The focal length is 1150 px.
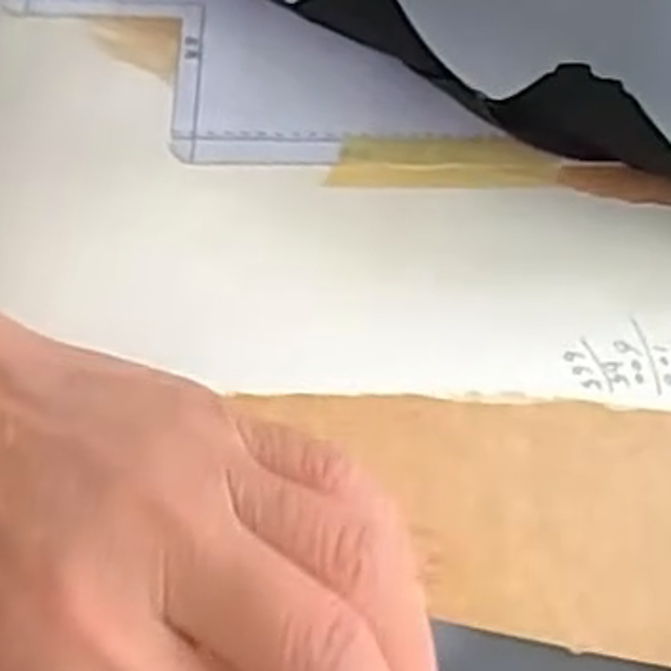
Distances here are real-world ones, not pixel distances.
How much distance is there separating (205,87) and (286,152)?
0.034 meters

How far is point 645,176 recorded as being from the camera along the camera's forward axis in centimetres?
33.1

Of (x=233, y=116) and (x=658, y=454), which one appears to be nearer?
(x=658, y=454)

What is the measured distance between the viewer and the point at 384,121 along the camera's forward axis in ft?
1.131

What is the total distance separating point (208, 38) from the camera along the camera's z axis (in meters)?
0.355

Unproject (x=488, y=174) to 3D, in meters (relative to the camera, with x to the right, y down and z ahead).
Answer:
(0.045, -0.047, 0.337)

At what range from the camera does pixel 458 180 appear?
0.337 m

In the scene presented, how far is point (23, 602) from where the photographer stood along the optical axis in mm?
219

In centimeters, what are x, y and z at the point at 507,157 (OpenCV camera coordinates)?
(5.1, -5.3, 33.8)

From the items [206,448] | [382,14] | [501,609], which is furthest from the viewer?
[382,14]

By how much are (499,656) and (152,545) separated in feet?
0.319

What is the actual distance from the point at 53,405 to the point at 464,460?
0.105 m

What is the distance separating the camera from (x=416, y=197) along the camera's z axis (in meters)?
0.336

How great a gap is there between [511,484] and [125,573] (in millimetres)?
109

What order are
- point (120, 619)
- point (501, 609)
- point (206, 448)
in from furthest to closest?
point (501, 609), point (206, 448), point (120, 619)

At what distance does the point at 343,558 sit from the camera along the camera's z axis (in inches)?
9.21

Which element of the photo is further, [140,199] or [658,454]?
[140,199]

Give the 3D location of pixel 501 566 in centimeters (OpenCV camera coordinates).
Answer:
(4.1, 5.6, 28.7)

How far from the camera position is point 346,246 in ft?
1.099

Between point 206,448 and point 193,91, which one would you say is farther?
point 193,91

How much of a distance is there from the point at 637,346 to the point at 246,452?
120 millimetres

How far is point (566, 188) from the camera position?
33.5cm

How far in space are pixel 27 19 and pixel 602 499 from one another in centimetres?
22.6
